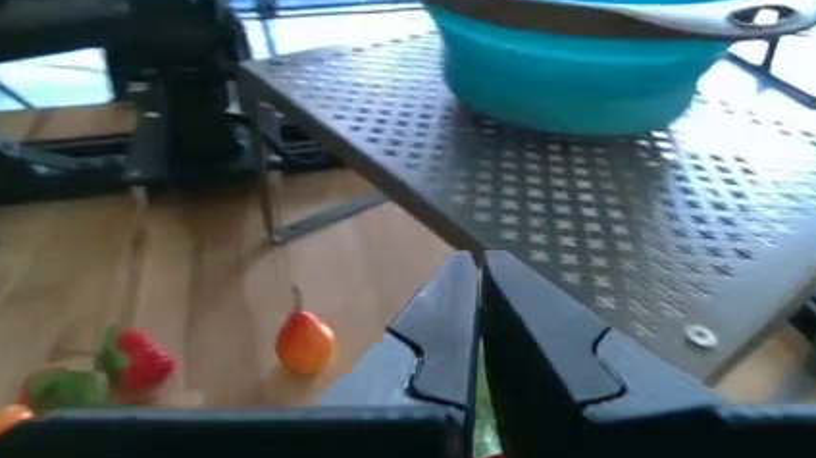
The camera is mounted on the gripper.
Printed on a clear overhead transparency and flipped over, which side of the small strawberry near (133, 358) would the small red fruit near (305, 337) show up on, left or right?
(A) right (B) left
-> B
If you stood in front of the camera looking at it, would the small strawberry near (133, 358) be on your right?
(A) yes (B) no
-> A
